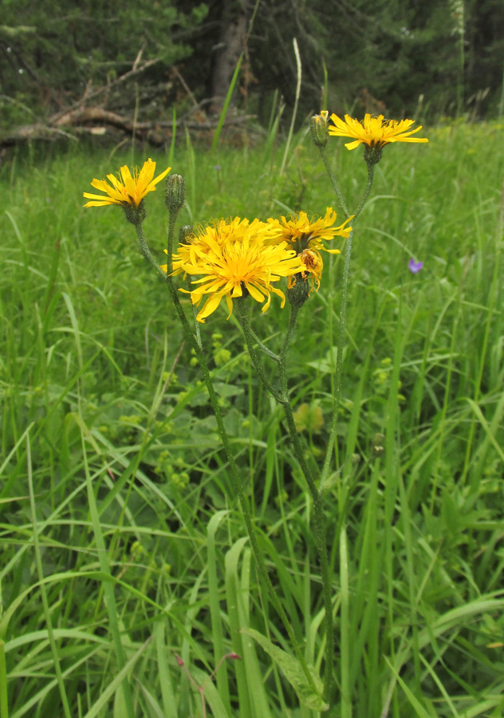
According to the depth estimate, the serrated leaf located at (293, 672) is 252 millimetres from the camera.
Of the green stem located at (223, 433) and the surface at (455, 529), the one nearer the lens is the green stem located at (223, 433).
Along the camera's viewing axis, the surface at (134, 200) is 241 millimetres out.
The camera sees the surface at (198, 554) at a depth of 343 millimetres.
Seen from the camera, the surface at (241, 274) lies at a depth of 227 millimetres.
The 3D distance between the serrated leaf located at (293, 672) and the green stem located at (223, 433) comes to 103 millimetres.
